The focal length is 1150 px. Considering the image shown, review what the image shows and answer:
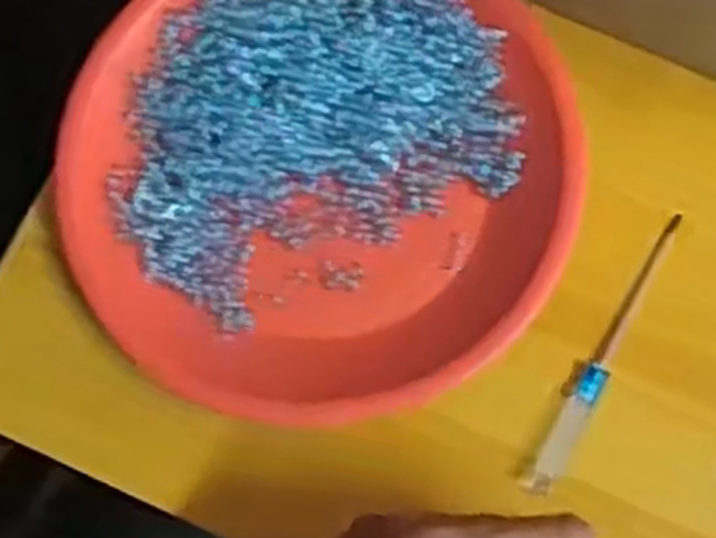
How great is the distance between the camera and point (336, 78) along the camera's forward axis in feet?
1.492

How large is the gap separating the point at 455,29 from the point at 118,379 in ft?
0.618

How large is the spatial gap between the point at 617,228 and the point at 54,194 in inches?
8.70

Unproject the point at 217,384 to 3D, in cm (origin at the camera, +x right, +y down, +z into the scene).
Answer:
(-5.4, 4.5, 45.0)

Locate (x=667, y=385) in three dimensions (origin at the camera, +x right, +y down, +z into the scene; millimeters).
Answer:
(120, 45, 437)

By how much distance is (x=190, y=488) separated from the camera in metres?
0.444

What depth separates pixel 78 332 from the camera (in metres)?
0.448

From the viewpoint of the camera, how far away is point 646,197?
455 millimetres

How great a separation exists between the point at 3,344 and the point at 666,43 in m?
0.288

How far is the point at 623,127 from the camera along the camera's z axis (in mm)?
463

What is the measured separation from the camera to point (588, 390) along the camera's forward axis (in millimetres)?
428

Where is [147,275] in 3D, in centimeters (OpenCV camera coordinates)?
(-8.1, 0.3, 45.3)

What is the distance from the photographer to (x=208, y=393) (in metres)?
0.449

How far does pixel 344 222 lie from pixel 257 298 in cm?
4.5

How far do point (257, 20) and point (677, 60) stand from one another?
0.171 metres

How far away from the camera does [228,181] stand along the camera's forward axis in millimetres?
458

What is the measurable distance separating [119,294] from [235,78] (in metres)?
0.095

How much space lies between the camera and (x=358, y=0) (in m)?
0.460
